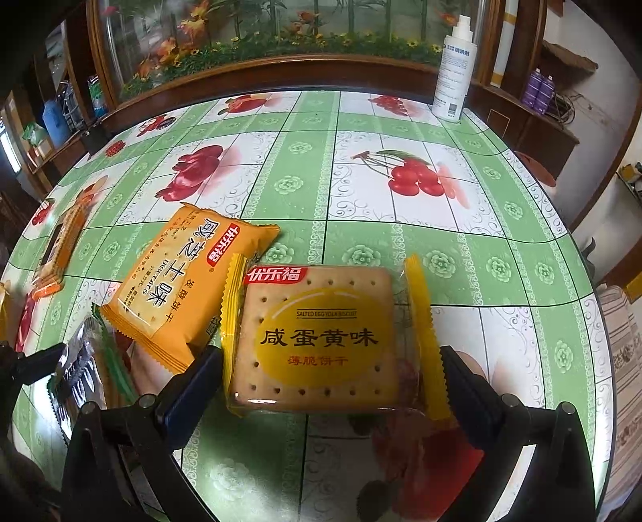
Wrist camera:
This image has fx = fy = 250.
Comparing the spot at x=259, y=236 with the spot at x=200, y=398, the nearer to the camera is the spot at x=200, y=398.
From where the picture was taken, the spot at x=338, y=231 is about 15 centimeters away.
When the spot at x=281, y=372 and the spot at x=436, y=207 are compared by camera distance, the farther is the spot at x=436, y=207.
The estimated depth of the spot at x=414, y=216 from the camera is 16 centimeters.
The spot at x=281, y=372 and the spot at x=200, y=398 sit about 3 centimeters from each other.
